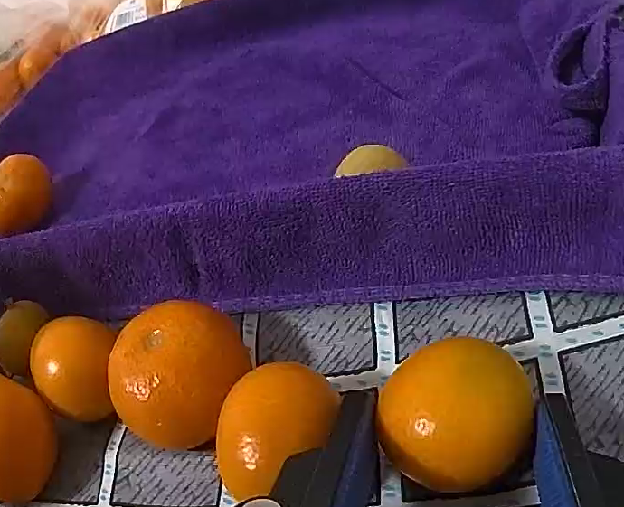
* **farther of pixel (464, 69) and pixel (71, 23):** Pixel (71, 23).
* **distance camera to pixel (1, 107):** 43.6 centimetres.
* **real distance pixel (548, 37) to pixel (474, 45):** 4.4 centimetres.
* **measured depth of pixel (548, 37):** 20.4 centimetres.
* **pixel (473, 218) z distance from camera:** 13.6 centimetres.
* **pixel (363, 84) depth estimate:** 23.8 centimetres.
* **3D distance between pixel (363, 84) and pixel (473, 218):** 12.3 centimetres.
* **pixel (474, 45) distance to camera:** 24.3 centimetres.
